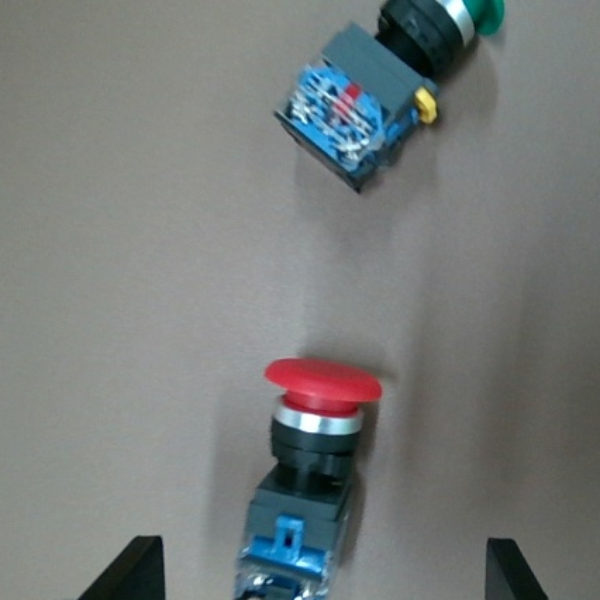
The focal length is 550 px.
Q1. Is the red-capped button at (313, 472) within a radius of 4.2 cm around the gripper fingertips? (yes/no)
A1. Yes.

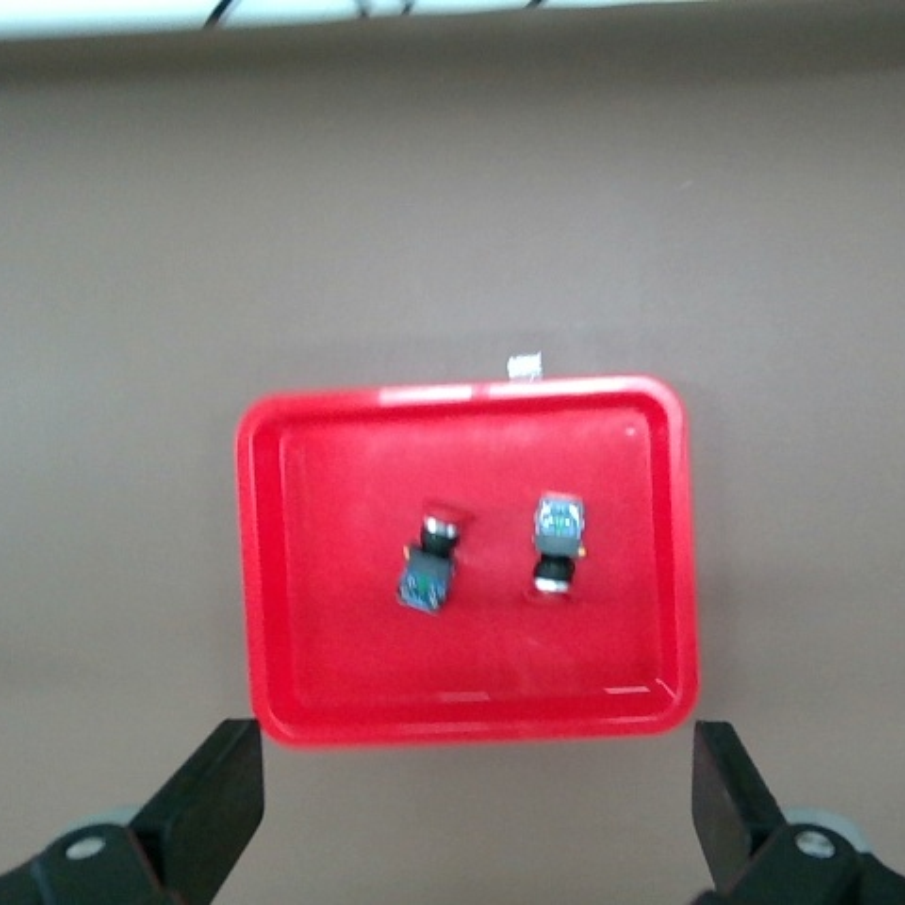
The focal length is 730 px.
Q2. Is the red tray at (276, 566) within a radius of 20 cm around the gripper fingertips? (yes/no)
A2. No.

